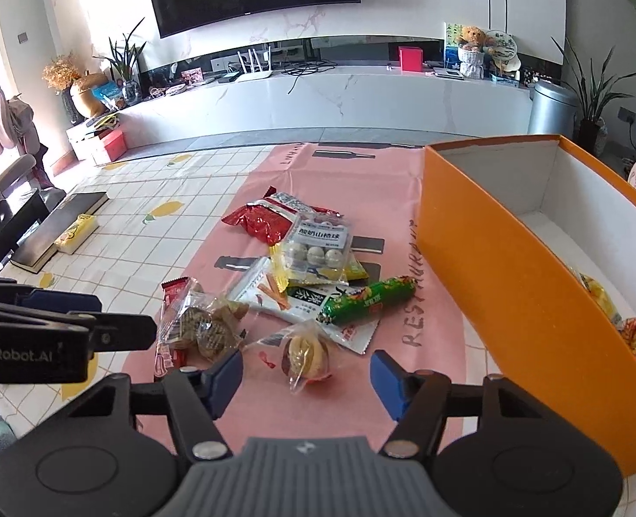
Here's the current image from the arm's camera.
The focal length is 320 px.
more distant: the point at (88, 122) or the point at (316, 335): the point at (88, 122)
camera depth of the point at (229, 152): 57.4 cm
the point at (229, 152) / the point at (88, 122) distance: 197.4 cm
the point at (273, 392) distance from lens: 23.4 cm
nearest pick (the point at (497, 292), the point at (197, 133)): the point at (497, 292)
